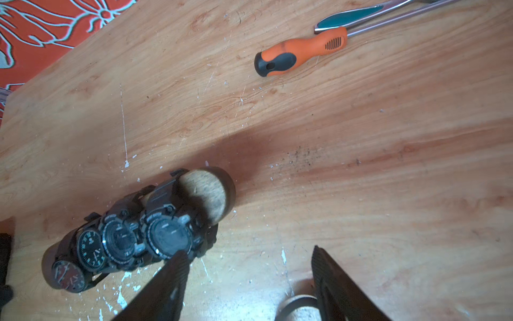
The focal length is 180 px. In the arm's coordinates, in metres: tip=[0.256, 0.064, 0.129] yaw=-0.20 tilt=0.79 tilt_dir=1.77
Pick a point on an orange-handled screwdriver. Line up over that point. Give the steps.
Orange-handled screwdriver: at (299, 53)
Where the gripper would land: (289, 230)
Gap right in the image ≈ 0.025 m
Gap up in the image ≈ 0.191 m
Image right, in the arm's axes = (cos(yaw), sin(yaw)) = (cos(-0.20), sin(-0.20)) = (0.980, -0.199)
Image up, in the arm's axes = (-sin(yaw), cos(yaw)) = (0.199, 0.980)
Move = gap right × image right + gap up × image up = 0.025 × (0.980, -0.199) + 0.191 × (0.199, 0.980) = (0.063, 0.182) m
Goal = tip + move = (0.256, 0.064) + (0.063, 0.182) = (0.319, 0.246) m
Distance to move = √(0.063² + 0.182²) = 0.193 m
Lined up before moving (within 0.02 m)? 0.193 ≥ 0.02, so no
